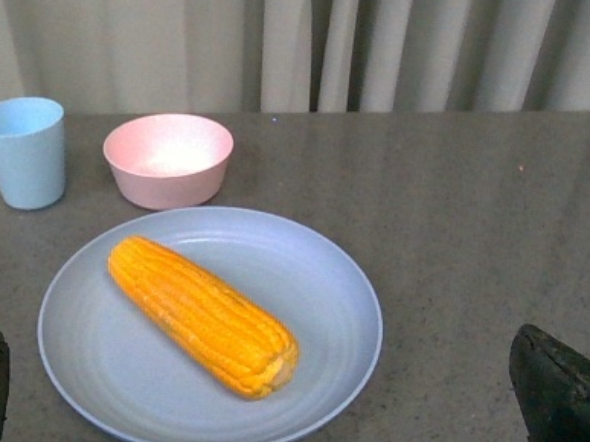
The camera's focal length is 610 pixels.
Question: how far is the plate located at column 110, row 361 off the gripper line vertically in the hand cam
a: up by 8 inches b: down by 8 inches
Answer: b

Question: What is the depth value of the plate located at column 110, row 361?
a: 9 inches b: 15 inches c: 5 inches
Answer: b

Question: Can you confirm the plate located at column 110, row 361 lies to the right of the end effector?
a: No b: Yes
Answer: a

